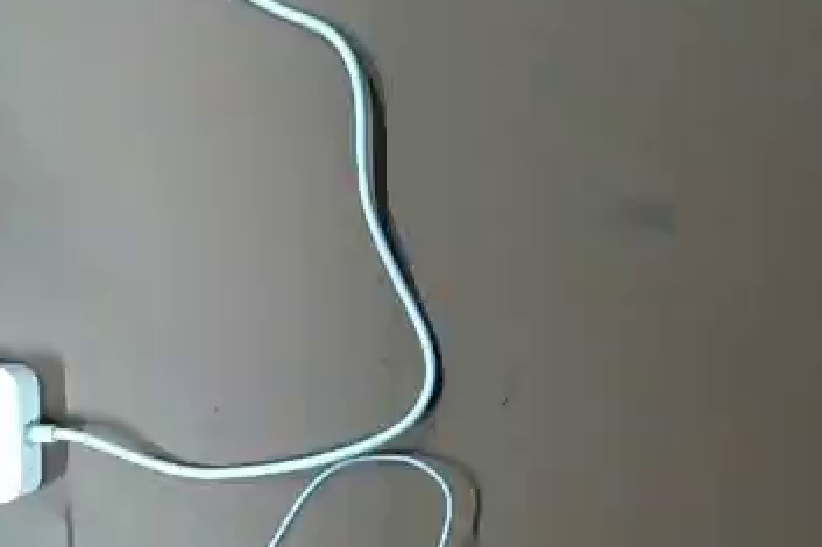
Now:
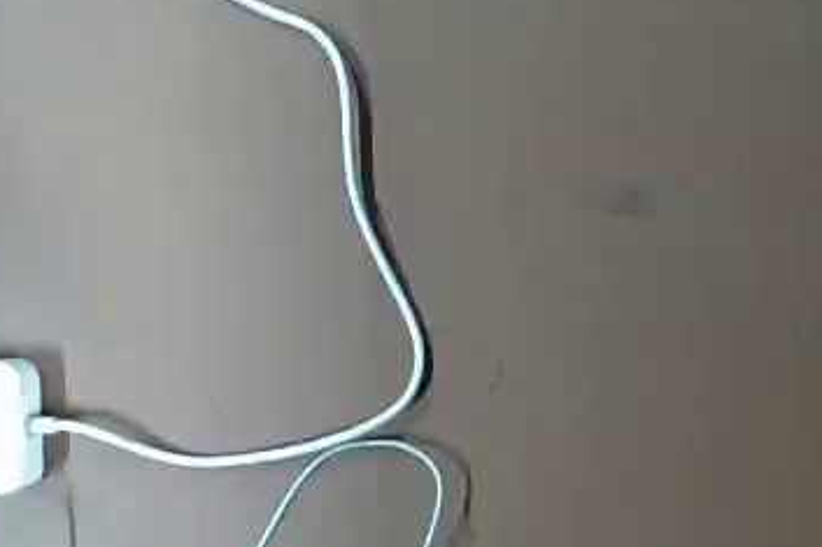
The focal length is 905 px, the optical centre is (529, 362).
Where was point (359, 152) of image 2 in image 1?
[373, 160]
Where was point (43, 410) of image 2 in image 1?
[41, 419]
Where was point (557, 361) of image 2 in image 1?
[571, 377]
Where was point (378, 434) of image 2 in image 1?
[386, 448]
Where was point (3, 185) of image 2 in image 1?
[4, 186]
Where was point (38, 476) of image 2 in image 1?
[35, 486]
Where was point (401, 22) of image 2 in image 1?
[417, 25]
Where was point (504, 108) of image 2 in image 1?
[521, 116]
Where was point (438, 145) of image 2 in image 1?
[453, 153]
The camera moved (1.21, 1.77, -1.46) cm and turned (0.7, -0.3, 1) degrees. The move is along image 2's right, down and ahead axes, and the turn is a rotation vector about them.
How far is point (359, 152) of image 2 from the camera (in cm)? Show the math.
Match in image 1: (373, 160)
Lens distortion: small
With the camera's turn undone = (373, 160) rotated by (-0.7, 0.3, -1) degrees = (375, 174)
Parallax in y = 174 - 152 = 22 px
Pixels from centre = 174 - 362 = -188 px
Depth = (focal length * move down - pixels from centre * move ahead) / parallax = (905 * 1.77 - (-188) * (-1.46)) / 22 = (1601.85 - 274.48) / 22 = 1327.37 / 22 = 60.3 cm
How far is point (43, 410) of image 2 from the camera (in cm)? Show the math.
Match in image 1: (41, 419)
Lens distortion: small
With the camera's turn undone = (41, 419) rotated by (-0.7, 0.3, -1) degrees = (48, 438)
Parallax in y = 438 - 410 = 28 px
Pixels from centre = 438 - 362 = 76 px
Depth = (focal length * move down - pixels from centre * move ahead) / parallax = (905 * 1.77 - 76 * (-1.46)) / 28 = (1601.85 - (-110.96)) / 28 = 1712.81 / 28 = 61.2 cm
